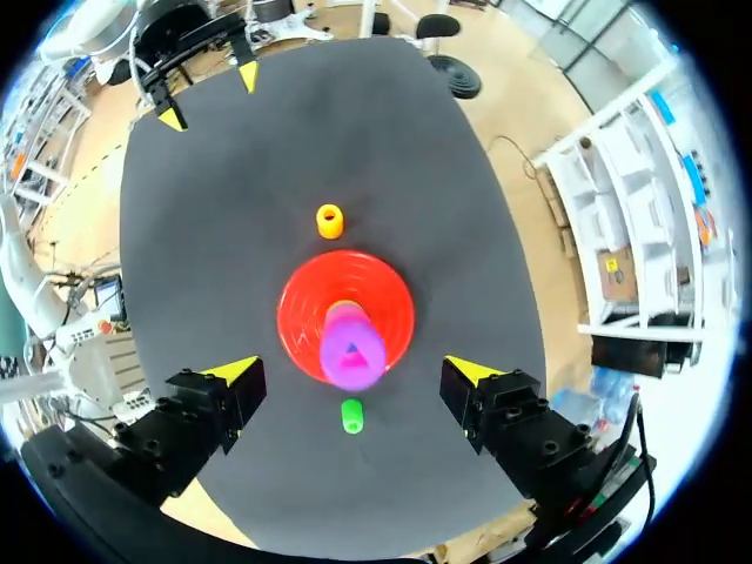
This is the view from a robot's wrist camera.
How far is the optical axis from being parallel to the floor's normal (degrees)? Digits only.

7

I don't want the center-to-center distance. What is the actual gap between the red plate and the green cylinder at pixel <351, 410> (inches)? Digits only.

1.5

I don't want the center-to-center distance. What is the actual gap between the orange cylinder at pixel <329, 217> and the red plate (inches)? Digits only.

0.7

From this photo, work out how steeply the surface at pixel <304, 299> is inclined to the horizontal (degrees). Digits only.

3

